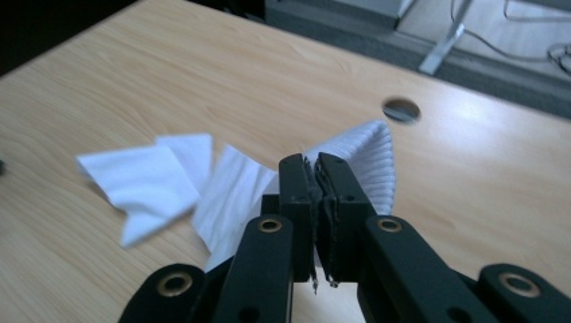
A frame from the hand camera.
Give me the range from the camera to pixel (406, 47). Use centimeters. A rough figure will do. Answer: Roughly 160 cm
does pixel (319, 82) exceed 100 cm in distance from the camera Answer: No
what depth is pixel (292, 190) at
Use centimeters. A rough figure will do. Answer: Roughly 8 cm
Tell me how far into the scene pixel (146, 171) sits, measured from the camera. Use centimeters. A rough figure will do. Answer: Roughly 32 cm
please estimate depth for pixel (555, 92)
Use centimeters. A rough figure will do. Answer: Roughly 140 cm
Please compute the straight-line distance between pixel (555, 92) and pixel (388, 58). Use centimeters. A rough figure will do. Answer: Roughly 79 cm
